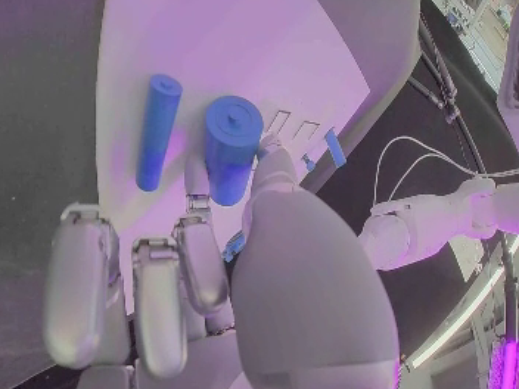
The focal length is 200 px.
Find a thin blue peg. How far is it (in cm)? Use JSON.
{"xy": [157, 128], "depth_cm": 7.6}
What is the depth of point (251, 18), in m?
0.079
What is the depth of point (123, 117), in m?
0.077
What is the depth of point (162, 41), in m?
0.064
